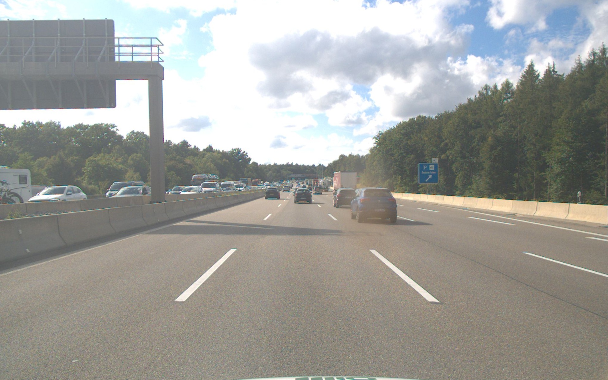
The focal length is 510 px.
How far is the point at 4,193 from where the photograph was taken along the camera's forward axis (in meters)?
16.0

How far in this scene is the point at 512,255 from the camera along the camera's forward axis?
11.9 metres

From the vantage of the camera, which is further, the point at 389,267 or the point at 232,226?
the point at 232,226

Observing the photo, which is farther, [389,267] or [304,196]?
[304,196]

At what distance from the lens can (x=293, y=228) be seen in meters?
19.6

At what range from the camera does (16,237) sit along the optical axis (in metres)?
11.0

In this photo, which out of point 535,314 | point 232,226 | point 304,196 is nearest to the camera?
point 535,314

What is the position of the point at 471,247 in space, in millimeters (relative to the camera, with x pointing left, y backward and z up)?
(-4341, -13610, -1525)

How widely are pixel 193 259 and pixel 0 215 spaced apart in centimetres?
404

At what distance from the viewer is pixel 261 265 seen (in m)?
10.2

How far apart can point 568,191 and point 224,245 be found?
7258 cm

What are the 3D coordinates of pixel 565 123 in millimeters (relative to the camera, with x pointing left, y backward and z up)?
(-35882, -71480, 8428)

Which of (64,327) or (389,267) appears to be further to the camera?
(389,267)

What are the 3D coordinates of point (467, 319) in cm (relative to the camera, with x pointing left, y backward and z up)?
(-188, -605, -149)

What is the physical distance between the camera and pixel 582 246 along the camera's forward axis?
543 inches

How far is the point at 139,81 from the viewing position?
2563cm

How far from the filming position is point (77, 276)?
8888 millimetres

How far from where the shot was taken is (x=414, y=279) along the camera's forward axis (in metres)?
8.73

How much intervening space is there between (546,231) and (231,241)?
11512mm

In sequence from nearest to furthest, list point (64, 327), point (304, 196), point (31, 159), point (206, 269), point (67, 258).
point (64, 327) → point (206, 269) → point (67, 258) → point (304, 196) → point (31, 159)

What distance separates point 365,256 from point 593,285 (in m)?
4.72

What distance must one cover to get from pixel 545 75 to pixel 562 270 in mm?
78835

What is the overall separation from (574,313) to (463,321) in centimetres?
152
